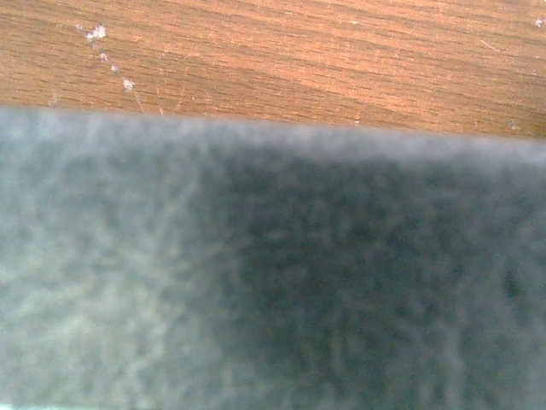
How far is the point at [323, 110] away from the point at [126, 26]? (in mm) 64mm.
how far the point at [502, 120] from the point at [204, 61]
(in mm) 91mm.
Where along the depth axis is the point at [502, 120], counting from the camera? (in mm) 99mm.
